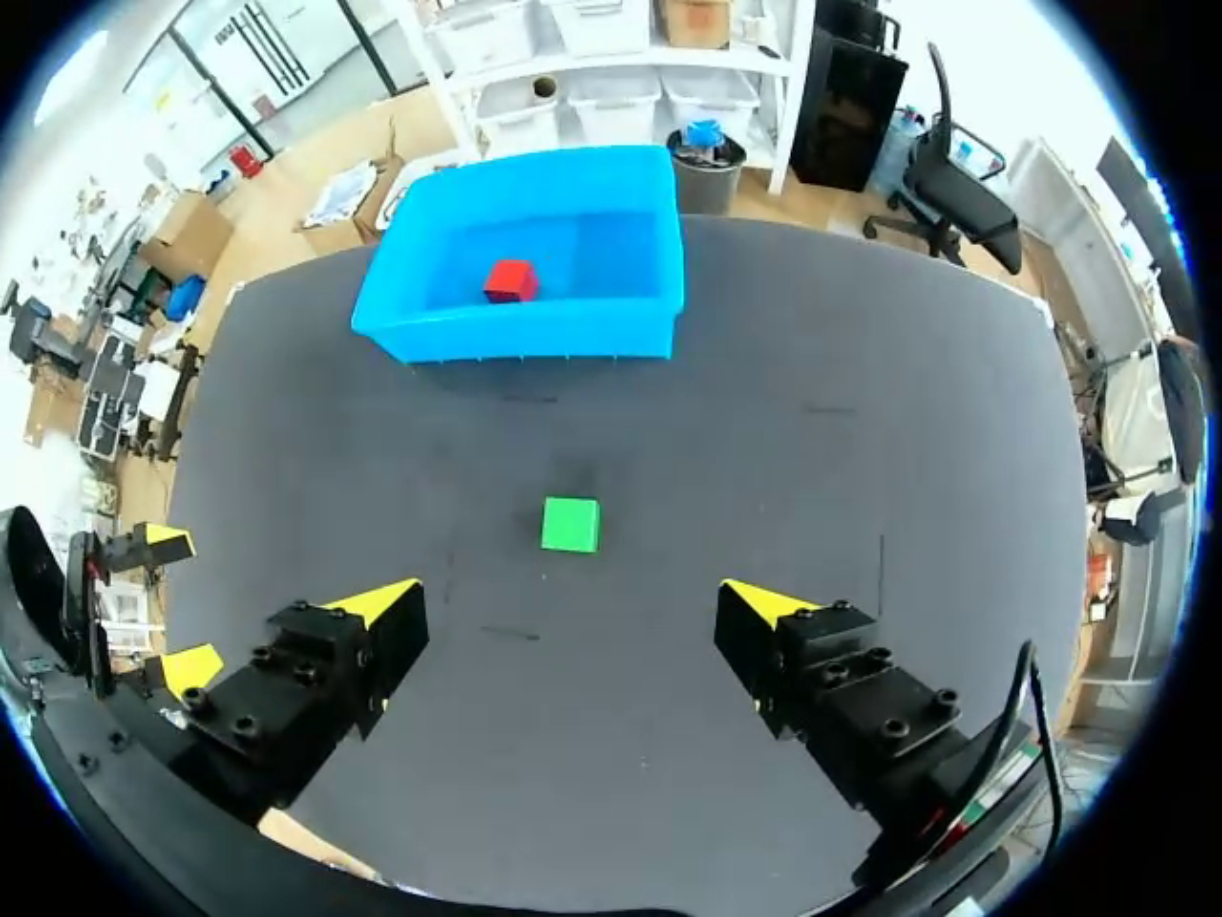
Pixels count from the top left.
Q: If objects in the photo were listed from top to bottom, which of the green cube seen at (x=569, y=520) or the red cube seen at (x=510, y=281) would come later?
A: the green cube
Q: If you swept your eyes up from the bottom edge of the picture, which of the green cube seen at (x=569, y=520) or the red cube seen at (x=510, y=281) would you come to first?
A: the green cube
